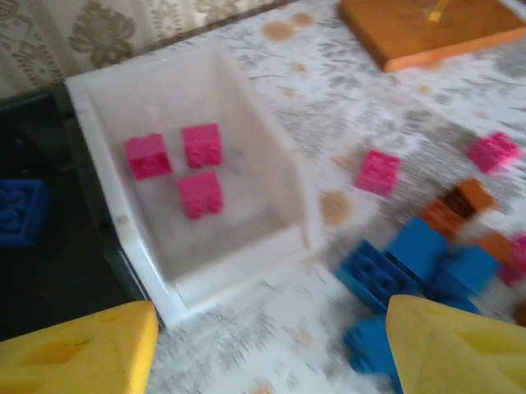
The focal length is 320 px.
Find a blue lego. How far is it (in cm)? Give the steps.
Pixel: (25, 197)
Edge pixels: (25, 180), (25, 246)
Size in pixels = 246 - 180 = 66 px
Physical size ~ 5.1 cm
Distance = focal length * physical size / size in pixels = 320 * 5.1 / 66 = 24.7 cm
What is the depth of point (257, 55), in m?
0.367
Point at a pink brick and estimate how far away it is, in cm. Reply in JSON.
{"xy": [146, 156], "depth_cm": 25.3}
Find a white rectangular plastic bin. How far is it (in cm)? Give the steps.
Pixel: (189, 263)
Edge pixels: (140, 57), (252, 279)
Size in pixels = sqrt((252 - 140)**2 + (279 - 57)**2) = 249 px
Physical size ~ 18.2 cm
Distance = focal length * physical size / size in pixels = 320 * 18.2 / 249 = 23.4 cm
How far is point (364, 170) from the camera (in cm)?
27.6
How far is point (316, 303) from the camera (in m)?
0.240
